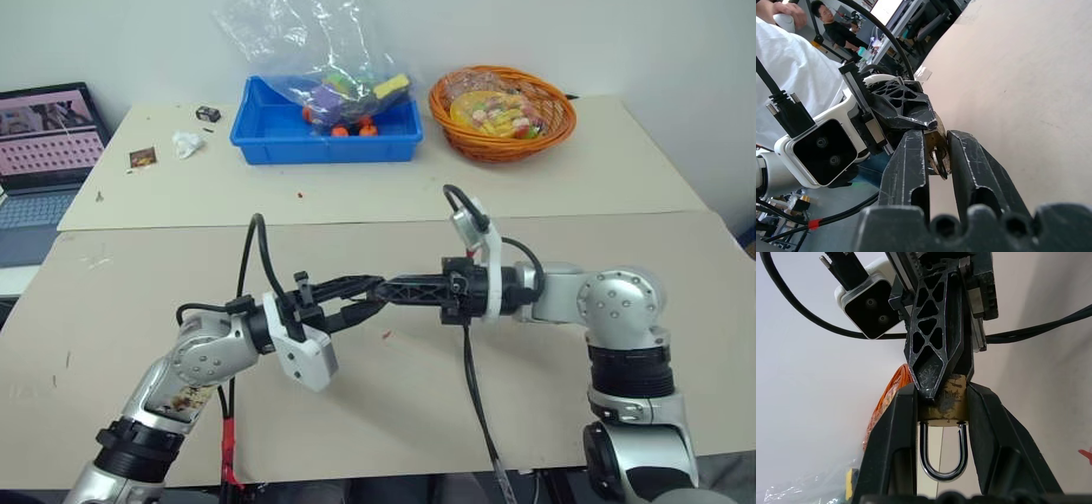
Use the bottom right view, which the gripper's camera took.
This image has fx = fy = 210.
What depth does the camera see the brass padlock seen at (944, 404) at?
8.8 cm.
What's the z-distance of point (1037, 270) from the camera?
Approximately 31.1 cm.
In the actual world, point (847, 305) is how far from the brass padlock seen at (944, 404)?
Just about 11.8 cm.
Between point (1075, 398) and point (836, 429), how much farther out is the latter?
Point (836, 429) is 46.6 cm farther back.
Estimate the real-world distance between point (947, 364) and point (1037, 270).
My estimate is 31.6 cm.
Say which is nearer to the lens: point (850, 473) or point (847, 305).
Point (847, 305) is closest.
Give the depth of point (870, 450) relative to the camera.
Roughly 6.1 cm.
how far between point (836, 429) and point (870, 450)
They're about 64.6 cm apart.
